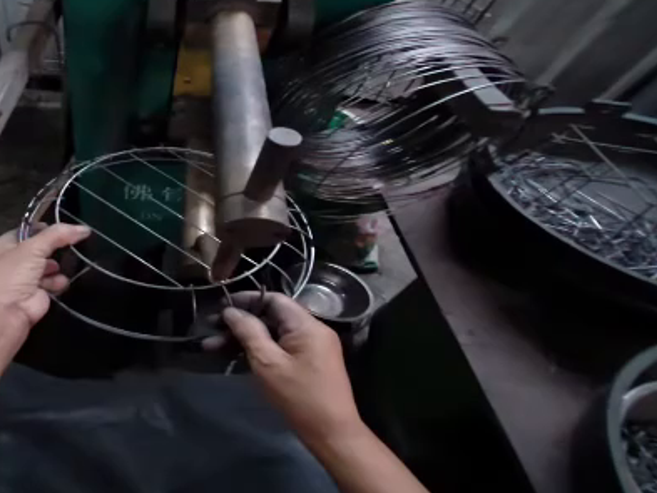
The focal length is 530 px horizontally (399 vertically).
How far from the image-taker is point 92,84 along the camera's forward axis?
565 millimetres

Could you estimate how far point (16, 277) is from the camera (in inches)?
13.11

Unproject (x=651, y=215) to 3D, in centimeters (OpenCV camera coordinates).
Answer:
(41.5, -7.2, 91.4)

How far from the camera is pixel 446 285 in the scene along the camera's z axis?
78.6cm

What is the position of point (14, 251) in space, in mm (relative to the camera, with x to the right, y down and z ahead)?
(-219, 12, 345)

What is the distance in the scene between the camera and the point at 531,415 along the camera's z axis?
2.265ft

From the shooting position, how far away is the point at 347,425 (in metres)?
0.37

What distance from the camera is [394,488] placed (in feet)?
1.21

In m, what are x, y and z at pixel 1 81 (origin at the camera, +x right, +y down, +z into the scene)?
(-0.274, -0.184, 0.380)

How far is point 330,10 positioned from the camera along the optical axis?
0.53 m

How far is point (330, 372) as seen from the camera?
372 millimetres

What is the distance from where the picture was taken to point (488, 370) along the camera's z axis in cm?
71.3
